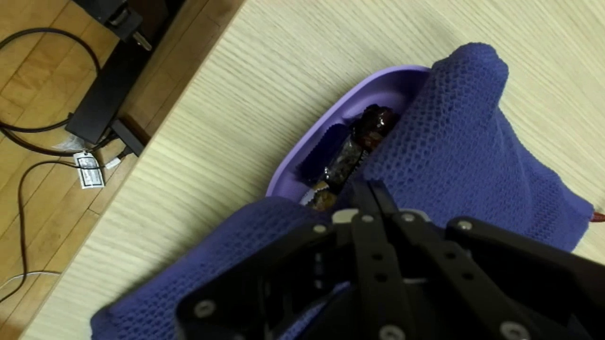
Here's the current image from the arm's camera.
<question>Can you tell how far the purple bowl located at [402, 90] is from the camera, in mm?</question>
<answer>249 mm</answer>
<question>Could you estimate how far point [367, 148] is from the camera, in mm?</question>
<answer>237 mm</answer>
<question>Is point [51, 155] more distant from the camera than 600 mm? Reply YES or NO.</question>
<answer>YES</answer>
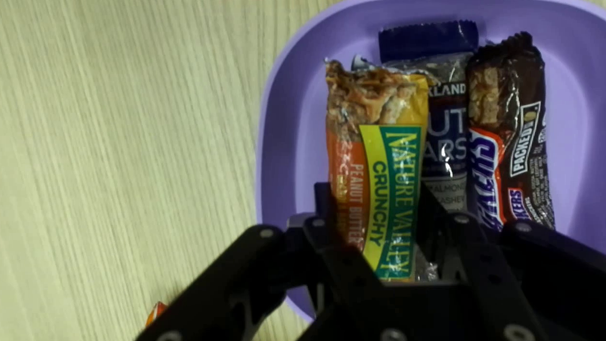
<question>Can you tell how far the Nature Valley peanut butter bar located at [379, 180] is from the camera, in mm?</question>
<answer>145 mm</answer>
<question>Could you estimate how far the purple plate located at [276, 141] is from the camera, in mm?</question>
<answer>203 mm</answer>
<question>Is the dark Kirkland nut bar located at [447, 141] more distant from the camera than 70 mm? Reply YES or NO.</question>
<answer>YES</answer>
